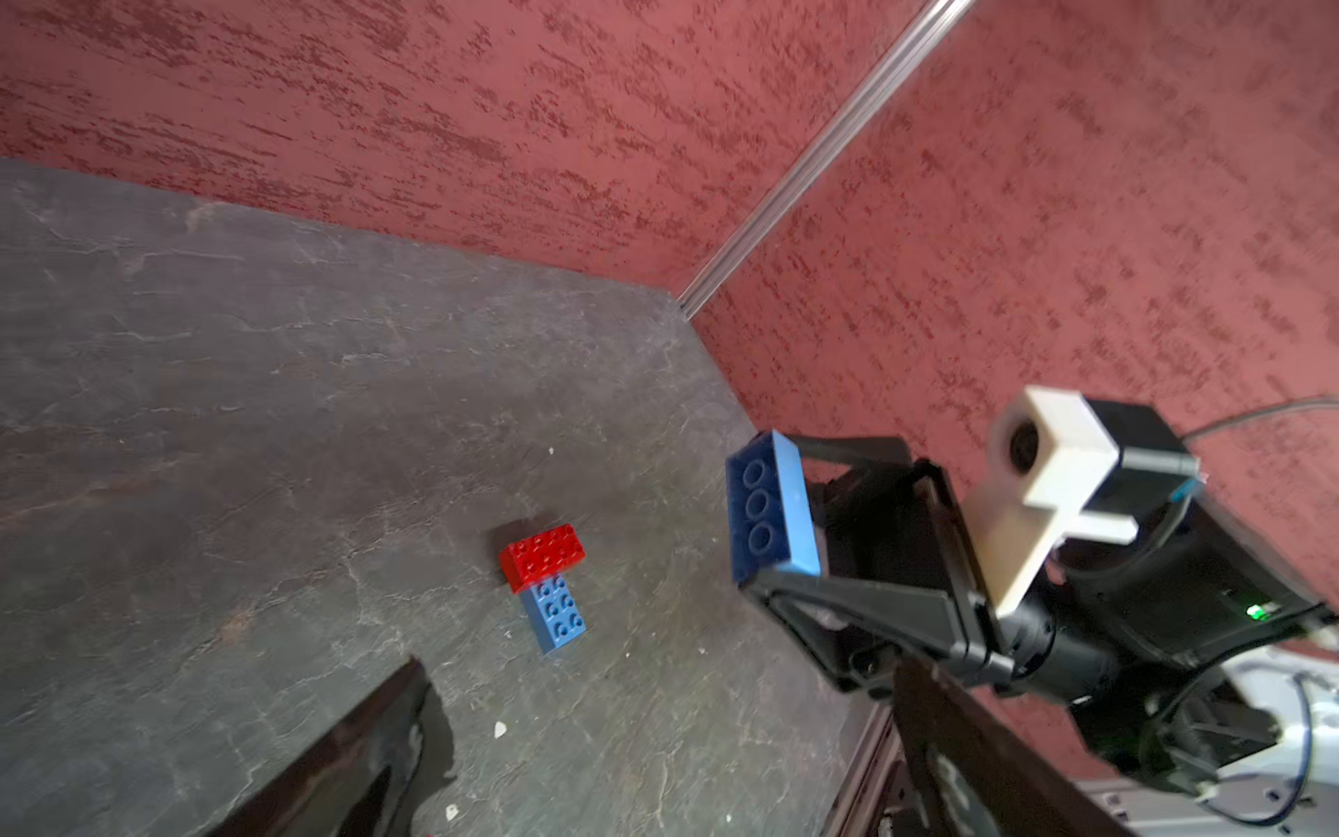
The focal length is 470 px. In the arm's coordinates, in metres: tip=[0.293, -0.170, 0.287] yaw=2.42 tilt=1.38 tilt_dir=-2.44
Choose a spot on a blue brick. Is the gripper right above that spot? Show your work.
Blue brick: pixel (772, 506)
Spot straight below the gripper: below the image
Gap right in the image ~ 0.074 m
Gap up in the image ~ 0.090 m
Image right, in the arm's axes = (cos(yaw), sin(yaw)) = (cos(2.42), sin(2.42)) = (-0.751, 0.661)
Image up, in the arm's axes = (-sin(yaw), cos(yaw)) = (-0.661, -0.751)
Move = gap right * image right + gap up * image up = 0.074 * (-0.751, 0.661) + 0.090 * (-0.661, -0.751) = (-0.115, -0.019) m
Target = tip + move = (0.293, -0.170) + (-0.115, -0.019) = (0.178, -0.189) m
Length of the move = sqrt((-0.115)**2 + (-0.019)**2) = 0.117 m
Lined up (within 0.02 m)? 0.117 >= 0.02, so no
